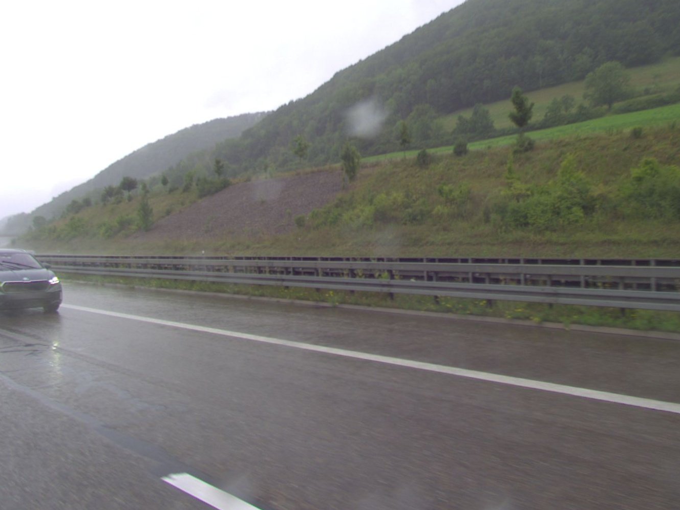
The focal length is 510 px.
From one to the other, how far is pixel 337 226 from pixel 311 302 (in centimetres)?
3535

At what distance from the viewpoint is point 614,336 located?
30.1 ft

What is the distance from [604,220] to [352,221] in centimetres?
2197

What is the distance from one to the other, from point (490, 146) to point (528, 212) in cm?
2221

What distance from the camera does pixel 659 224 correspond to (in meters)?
30.1

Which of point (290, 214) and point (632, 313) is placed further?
point (290, 214)

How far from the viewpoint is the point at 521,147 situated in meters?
49.1

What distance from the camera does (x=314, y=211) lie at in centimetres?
5913

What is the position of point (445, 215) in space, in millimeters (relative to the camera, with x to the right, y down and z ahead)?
(8564, -3121, 41728)

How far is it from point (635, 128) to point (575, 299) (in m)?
39.7

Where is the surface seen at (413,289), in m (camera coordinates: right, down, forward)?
(1.74, 0.79, 12.09)

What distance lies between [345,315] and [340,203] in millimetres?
43124

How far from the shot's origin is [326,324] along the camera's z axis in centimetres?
1397

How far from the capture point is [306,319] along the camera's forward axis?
1472 cm

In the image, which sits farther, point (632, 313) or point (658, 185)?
point (658, 185)

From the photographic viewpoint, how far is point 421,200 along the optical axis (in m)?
44.9

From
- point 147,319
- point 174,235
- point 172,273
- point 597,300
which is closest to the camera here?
point 597,300

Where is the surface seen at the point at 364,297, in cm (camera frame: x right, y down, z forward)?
(66, 110, 1357)

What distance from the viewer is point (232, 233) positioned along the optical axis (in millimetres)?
63232

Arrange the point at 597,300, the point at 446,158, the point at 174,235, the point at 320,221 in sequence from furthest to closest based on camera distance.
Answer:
the point at 174,235 → the point at 446,158 → the point at 320,221 → the point at 597,300

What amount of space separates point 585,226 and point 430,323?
2486 centimetres

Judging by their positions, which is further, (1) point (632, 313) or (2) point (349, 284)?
(2) point (349, 284)

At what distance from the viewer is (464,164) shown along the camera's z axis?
52249 millimetres
